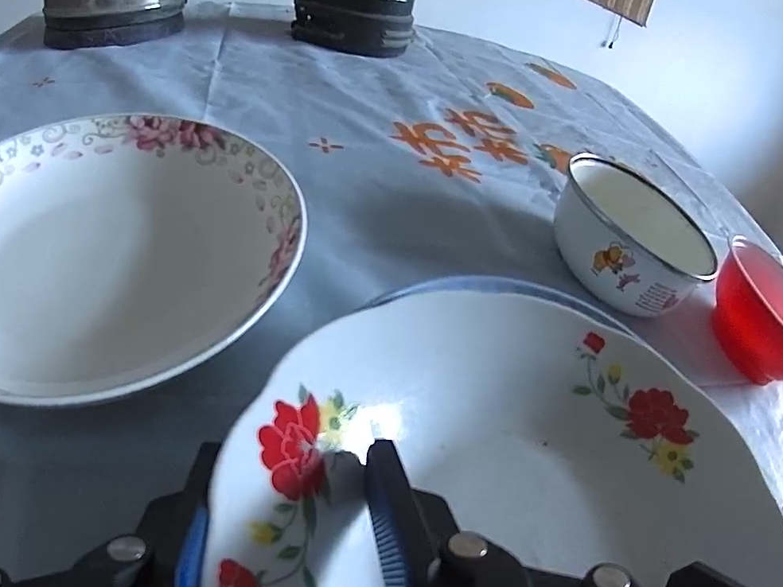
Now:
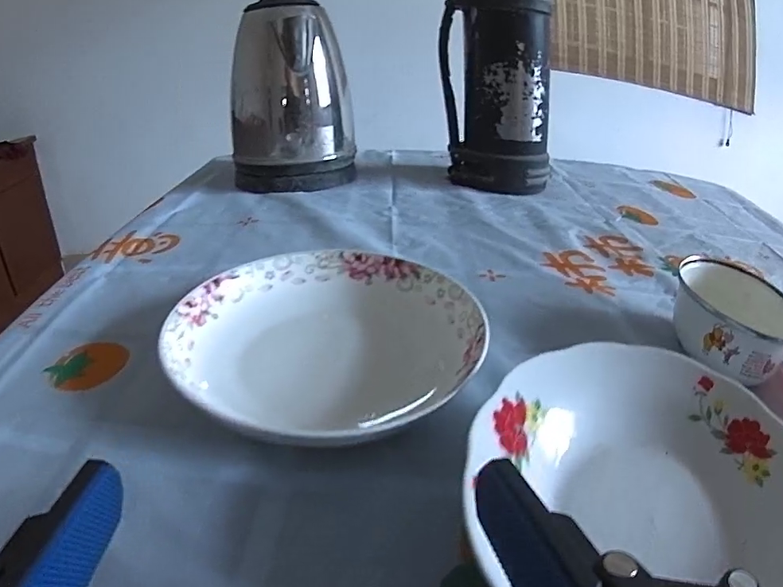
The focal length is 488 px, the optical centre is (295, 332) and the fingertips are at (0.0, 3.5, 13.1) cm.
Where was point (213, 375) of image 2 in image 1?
out of view
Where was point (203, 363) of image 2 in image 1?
out of view
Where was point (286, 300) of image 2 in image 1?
[55, 182]
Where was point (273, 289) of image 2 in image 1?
[40, 168]
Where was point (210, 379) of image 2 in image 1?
out of view
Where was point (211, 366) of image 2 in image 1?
out of view
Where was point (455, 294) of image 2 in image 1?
[268, 171]
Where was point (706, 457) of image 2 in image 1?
[599, 446]
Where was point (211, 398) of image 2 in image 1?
out of view
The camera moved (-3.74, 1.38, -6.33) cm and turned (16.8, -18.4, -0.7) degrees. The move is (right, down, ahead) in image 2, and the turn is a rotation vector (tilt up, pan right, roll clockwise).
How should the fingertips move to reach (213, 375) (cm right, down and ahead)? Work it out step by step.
Same point in image 1: out of view, so can't triangulate
Depth ≈ 26.1 cm
Right of the camera = (x - centre x) · depth / focal length = (213 - 295) · 26.1 / 488 = -4.4 cm
Down from the camera = (y - centre y) · depth / focal length = (375 - 332) · 26.1 / 488 = 2.3 cm
Offset = (right, down, depth) - fingertips = (-4.4, 2.3, 26.1) - (0.0, 3.5, 13.1) = (-4.4, -1.2, 13.0) cm
Between the fingers? no
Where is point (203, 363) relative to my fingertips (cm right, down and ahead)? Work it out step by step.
Same point in image 1: out of view, so can't triangulate
Depth ≈ 26.6 cm
Right of the camera = (x - centre x) · depth / focal length = (203 - 295) · 26.6 / 488 = -5.0 cm
Down from the camera = (y - centre y) · depth / focal length = (363 - 332) · 26.6 / 488 = 1.7 cm
Offset = (right, down, depth) - fingertips = (-5.0, 1.7, 26.6) - (0.0, 3.5, 13.1) = (-5.0, -1.8, 13.5) cm
Between the fingers? no
